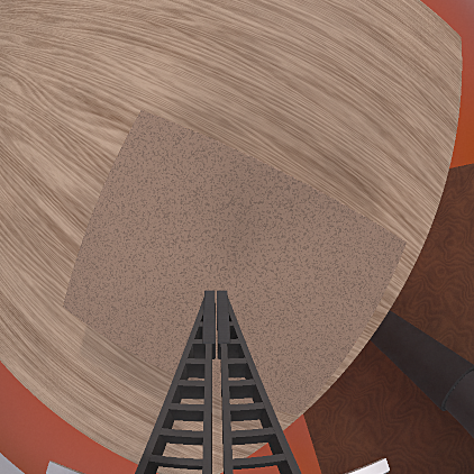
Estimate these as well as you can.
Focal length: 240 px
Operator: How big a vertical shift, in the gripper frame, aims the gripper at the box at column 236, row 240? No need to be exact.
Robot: Up: 2 centimeters.
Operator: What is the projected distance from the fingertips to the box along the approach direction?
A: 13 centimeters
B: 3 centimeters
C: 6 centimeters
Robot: B
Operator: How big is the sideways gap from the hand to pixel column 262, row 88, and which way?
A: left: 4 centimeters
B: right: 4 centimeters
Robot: B
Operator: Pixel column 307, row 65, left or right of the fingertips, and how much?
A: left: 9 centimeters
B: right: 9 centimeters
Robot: B
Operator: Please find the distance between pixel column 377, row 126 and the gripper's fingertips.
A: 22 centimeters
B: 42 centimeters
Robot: A
